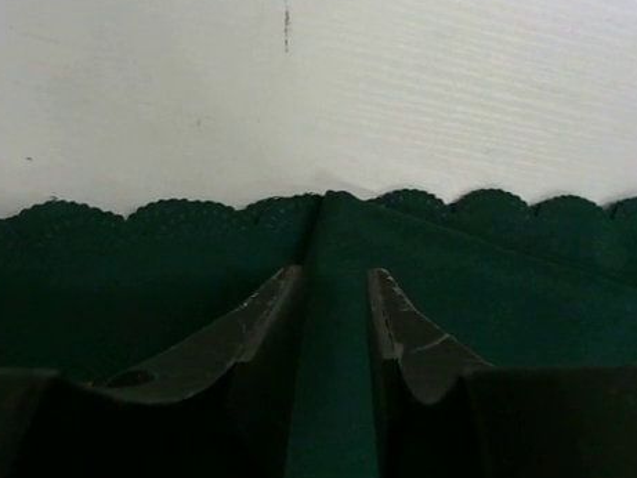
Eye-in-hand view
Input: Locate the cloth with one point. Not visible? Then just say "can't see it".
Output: (581, 281)
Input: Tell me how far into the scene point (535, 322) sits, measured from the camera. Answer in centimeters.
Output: 17.9
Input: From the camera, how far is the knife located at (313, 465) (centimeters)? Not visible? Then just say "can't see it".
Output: can't see it
